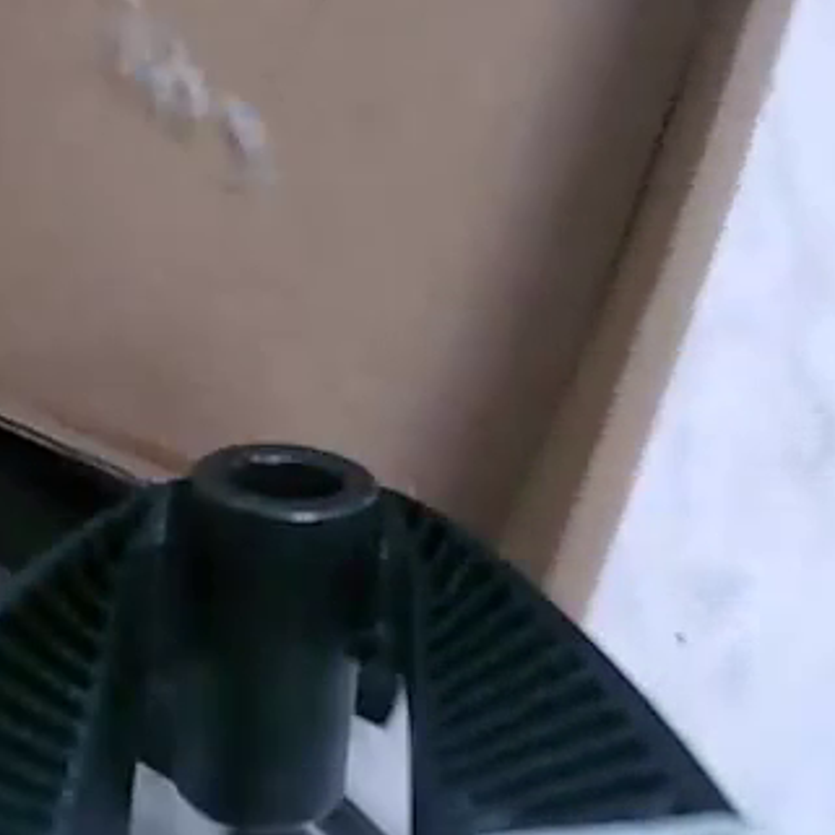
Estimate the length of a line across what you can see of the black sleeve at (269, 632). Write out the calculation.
True size ≈ 4.2 cm
Opposite edges: (244, 829), (294, 445)
Size in the image = √((294 − 244)² + (829 − 445)²) = 387 px
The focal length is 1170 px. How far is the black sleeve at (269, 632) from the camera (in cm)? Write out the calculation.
Distance = focal length × true size / size in the image = 1170 × 4.2 / 387 = 12.7 cm
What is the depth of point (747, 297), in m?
0.198
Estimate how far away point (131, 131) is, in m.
0.208
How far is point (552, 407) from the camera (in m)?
0.196
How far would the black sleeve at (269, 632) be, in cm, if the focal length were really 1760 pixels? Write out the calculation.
Distance = focal length × true size / size in the image = 1760 × 4.2 / 387 = 19.1 cm
